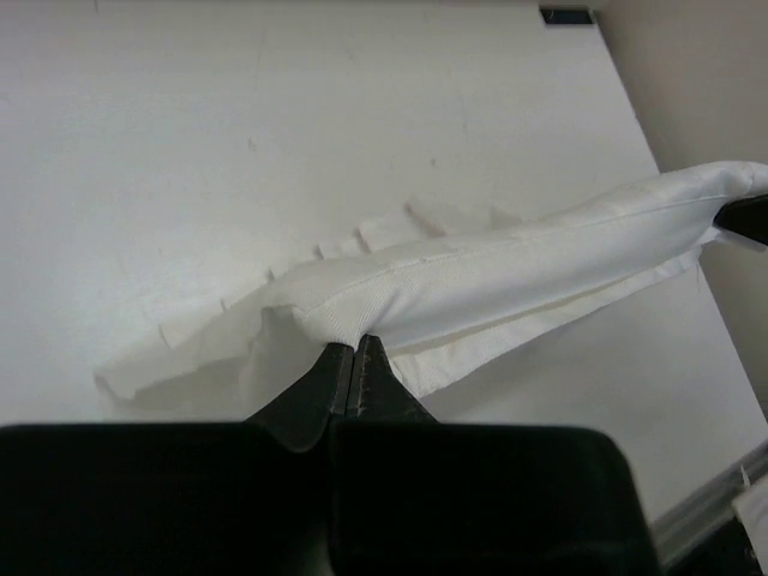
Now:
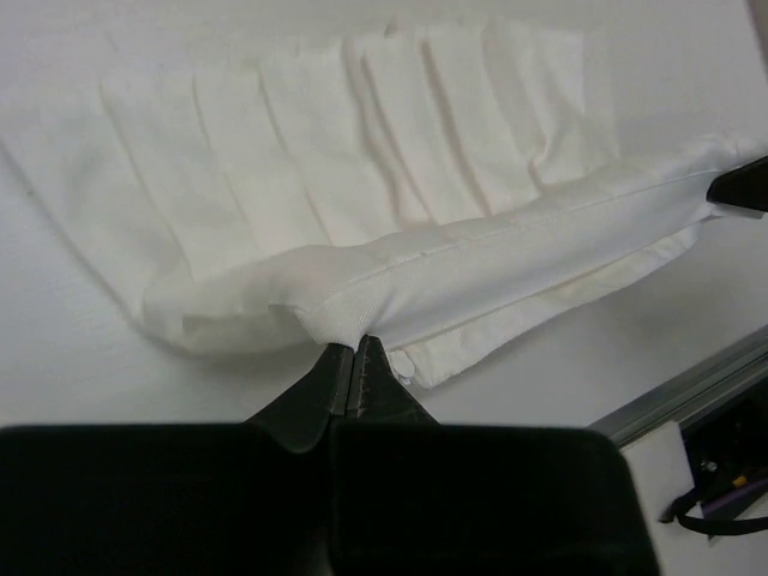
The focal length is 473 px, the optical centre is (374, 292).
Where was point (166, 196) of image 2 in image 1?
hidden
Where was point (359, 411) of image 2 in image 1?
on the gripper
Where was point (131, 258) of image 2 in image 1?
hidden
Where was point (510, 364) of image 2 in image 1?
hidden
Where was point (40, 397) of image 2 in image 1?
out of view
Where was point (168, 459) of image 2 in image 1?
on the gripper
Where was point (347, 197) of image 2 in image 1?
hidden
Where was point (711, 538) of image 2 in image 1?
out of view
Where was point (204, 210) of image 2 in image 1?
hidden
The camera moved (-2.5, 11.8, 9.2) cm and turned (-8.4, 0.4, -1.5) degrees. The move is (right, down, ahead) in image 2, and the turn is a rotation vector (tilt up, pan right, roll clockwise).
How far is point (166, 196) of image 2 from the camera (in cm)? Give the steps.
In image 1: hidden, so can't triangulate
Depth by eye ~ 30.1 cm
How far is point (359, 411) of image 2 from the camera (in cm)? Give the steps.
In image 1: it moves with the camera, so can't triangulate
Depth by eye ~ 8.6 cm
